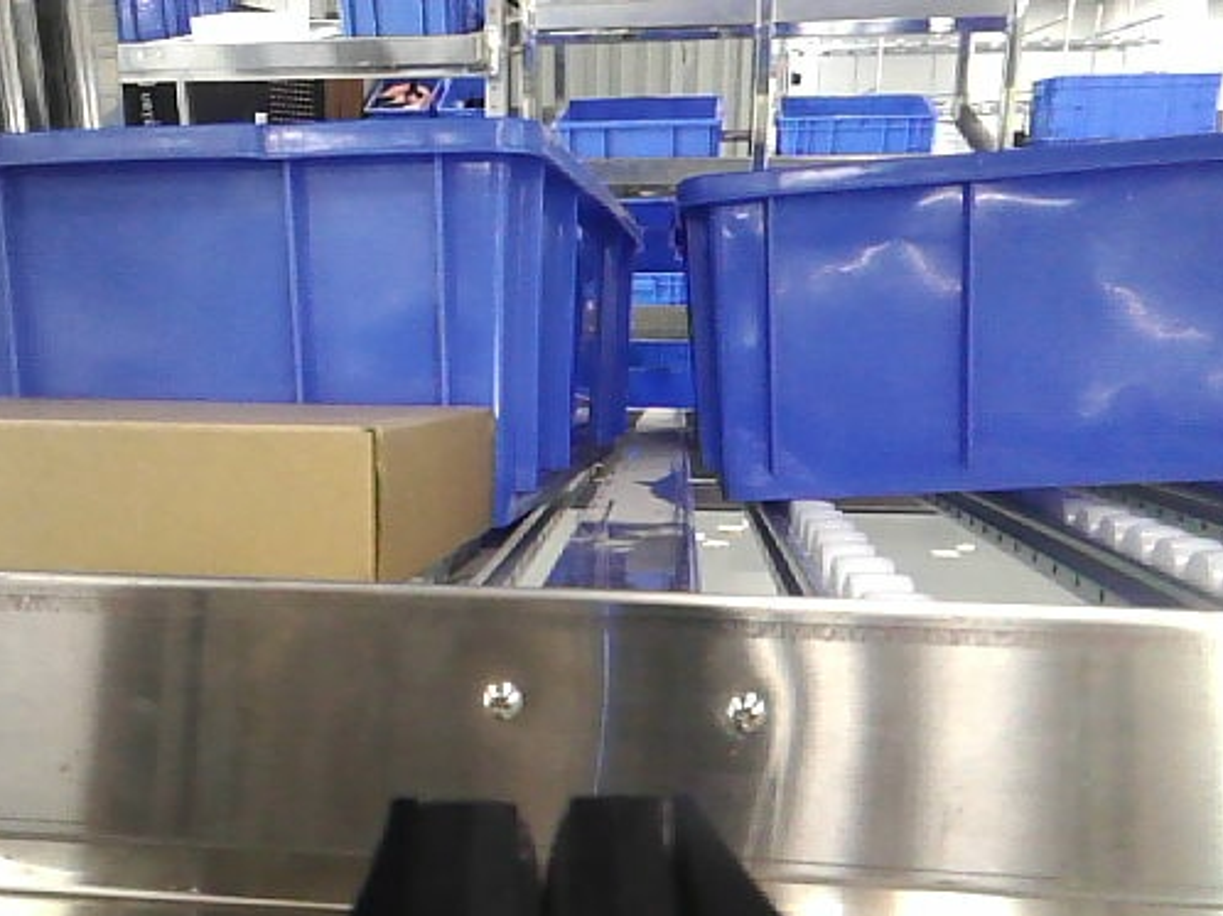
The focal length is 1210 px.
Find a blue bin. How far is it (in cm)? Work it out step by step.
Pixel: (1047, 318)
Endpoints: (997, 154), (1018, 485)
Apparent size = √((1018 − 997)² + (485 − 154)²) = 332 px
True size ≈ 16.4 cm
Depth = focal length × true size ÷ apparent size = 1210 × 16.4 ÷ 332 = 59.8 cm
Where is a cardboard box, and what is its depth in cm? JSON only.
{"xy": [190, 489], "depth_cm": 38.0}
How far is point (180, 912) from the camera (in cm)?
31.1
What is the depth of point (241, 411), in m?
0.460
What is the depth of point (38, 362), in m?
0.550
